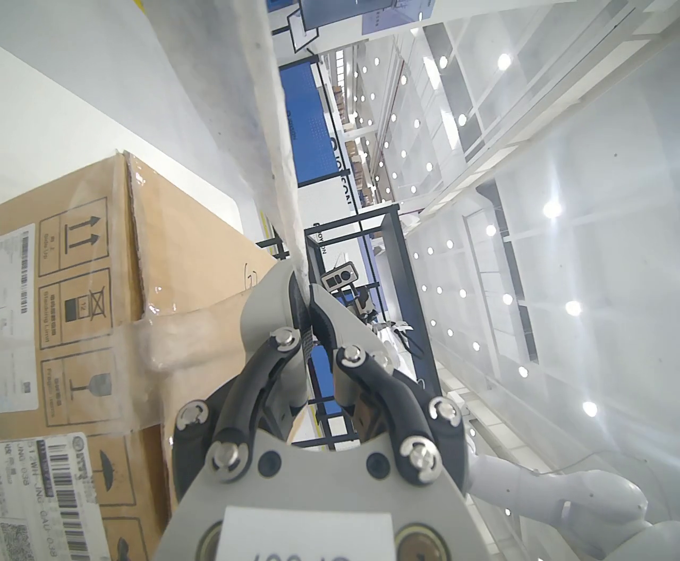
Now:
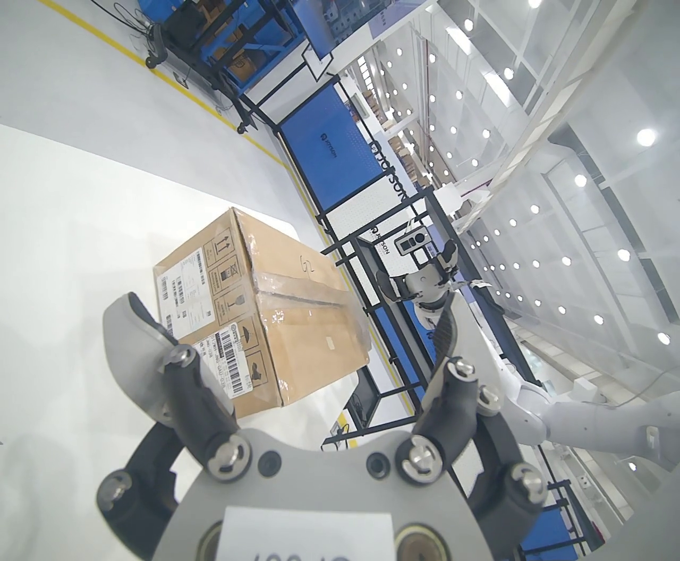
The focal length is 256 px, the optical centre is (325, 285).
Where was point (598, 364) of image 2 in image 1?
[469, 382]
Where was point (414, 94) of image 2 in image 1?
[378, 107]
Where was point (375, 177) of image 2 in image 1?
[328, 174]
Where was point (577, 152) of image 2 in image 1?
[495, 206]
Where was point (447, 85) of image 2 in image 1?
[409, 110]
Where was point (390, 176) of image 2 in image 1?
[343, 178]
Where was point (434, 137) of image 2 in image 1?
[385, 154]
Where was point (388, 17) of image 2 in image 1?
[382, 20]
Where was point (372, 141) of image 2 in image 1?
[333, 136]
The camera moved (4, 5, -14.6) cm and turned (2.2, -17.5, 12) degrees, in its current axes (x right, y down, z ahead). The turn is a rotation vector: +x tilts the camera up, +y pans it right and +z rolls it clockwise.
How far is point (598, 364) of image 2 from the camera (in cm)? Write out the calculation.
Match in image 1: (469, 382)
Lens distortion: too large to triangulate
Depth ≈ 424.1 cm
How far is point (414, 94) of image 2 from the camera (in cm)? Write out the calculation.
Match in image 1: (378, 107)
Lens distortion: small
With the camera's turn undone = (378, 107) rotated by (-2.2, 17.5, -12) degrees = (422, 90)
Parallax in x = 422 − 414 = 8 px, too small to triangulate
Depth ≈ 484.3 cm
